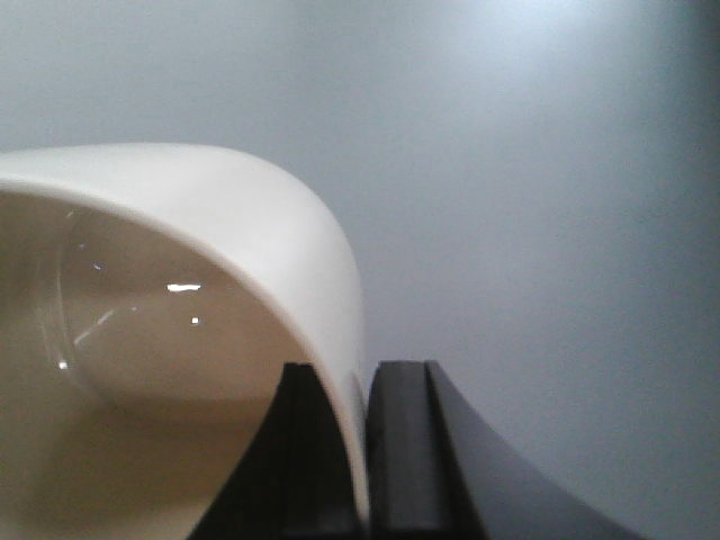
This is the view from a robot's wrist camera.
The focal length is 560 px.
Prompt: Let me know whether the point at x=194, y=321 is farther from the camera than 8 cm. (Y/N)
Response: Y

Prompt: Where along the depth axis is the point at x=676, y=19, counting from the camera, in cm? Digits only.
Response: 127.5

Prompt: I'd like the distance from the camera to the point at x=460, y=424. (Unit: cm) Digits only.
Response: 9.0

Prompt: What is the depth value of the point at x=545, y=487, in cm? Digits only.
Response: 7.5

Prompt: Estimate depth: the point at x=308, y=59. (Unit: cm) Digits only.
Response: 129.3

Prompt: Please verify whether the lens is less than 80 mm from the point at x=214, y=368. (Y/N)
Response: N

